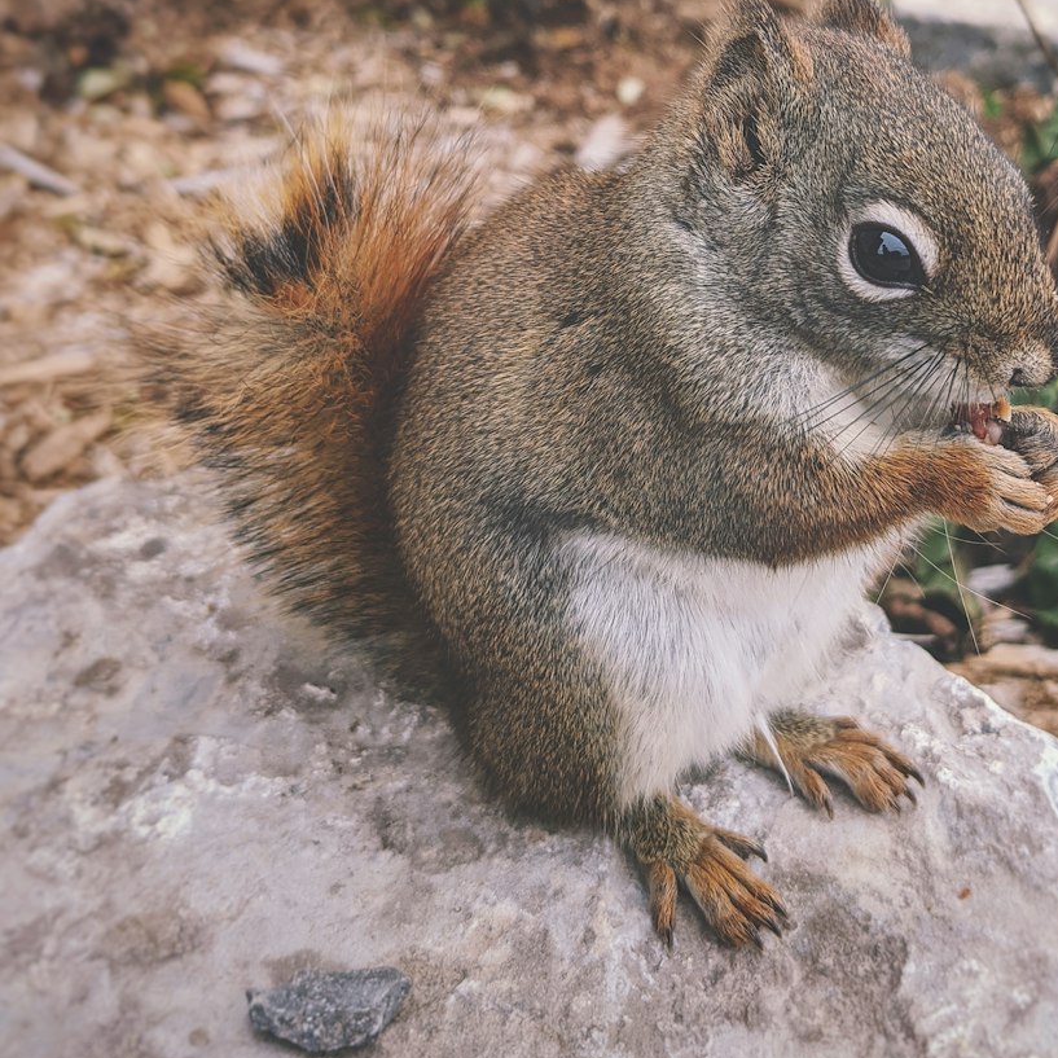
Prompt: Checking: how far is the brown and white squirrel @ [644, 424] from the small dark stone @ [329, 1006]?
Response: Approximately 10.6 centimetres.

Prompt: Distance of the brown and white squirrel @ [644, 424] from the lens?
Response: The camera is 33.8 centimetres from the brown and white squirrel @ [644, 424].

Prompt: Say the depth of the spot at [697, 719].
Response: Roughly 34.2 centimetres.

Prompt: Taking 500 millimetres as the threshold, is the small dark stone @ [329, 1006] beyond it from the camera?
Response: No.

